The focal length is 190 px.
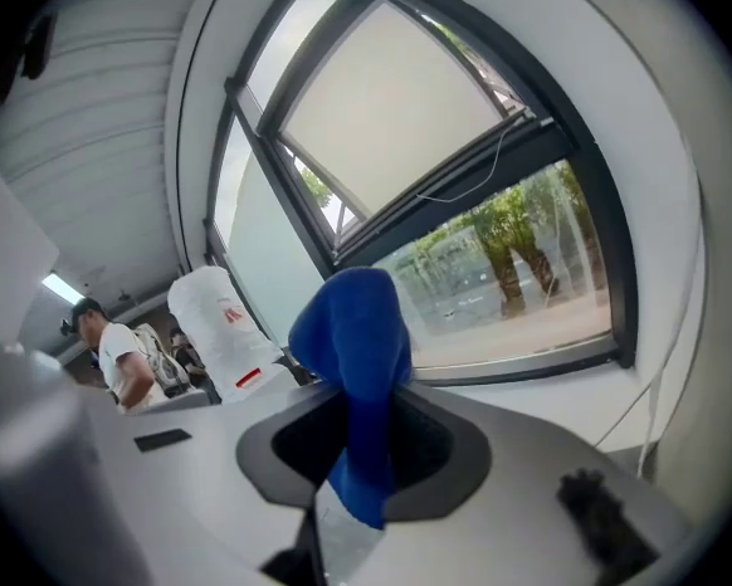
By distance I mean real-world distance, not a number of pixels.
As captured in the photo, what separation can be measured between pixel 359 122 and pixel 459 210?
59.8 centimetres

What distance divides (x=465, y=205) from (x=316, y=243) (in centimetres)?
58.5

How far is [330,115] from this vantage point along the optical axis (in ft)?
2.132

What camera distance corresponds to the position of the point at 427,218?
0.501 meters

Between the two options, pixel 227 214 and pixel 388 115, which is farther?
pixel 227 214

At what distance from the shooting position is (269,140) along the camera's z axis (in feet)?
2.385

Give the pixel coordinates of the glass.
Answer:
(504, 265)

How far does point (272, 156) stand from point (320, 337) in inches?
40.19

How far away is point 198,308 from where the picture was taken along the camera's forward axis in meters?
0.570

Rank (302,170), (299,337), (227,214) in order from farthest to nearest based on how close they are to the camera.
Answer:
(227,214), (302,170), (299,337)

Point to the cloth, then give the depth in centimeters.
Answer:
(357, 340), 9.5 centimeters

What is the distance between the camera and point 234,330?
2.032 feet

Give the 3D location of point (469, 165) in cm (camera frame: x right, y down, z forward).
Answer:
(24.5, -30.2, 36.1)

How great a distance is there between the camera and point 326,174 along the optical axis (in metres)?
0.857

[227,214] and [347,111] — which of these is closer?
[347,111]

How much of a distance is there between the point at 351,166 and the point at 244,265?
148.8cm

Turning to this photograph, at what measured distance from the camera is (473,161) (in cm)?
35.2

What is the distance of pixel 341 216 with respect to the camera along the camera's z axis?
2.919ft

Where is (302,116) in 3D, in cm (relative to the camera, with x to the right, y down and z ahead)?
(-31.9, -86.7, 69.9)
